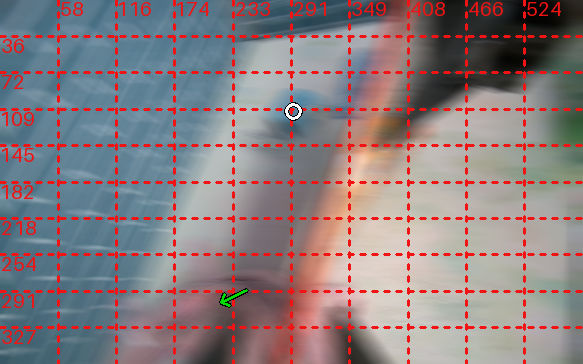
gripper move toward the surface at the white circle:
Right 2.4 cm, up 4.8 cm, forward 38.0 cm.
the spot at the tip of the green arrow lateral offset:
Left 10.4 cm.
